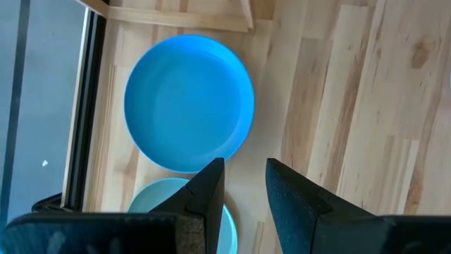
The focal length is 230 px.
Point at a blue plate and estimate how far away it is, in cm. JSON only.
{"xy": [188, 102], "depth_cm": 35.6}
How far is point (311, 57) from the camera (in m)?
0.323
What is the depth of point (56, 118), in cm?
139.6
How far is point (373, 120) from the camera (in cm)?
31.1
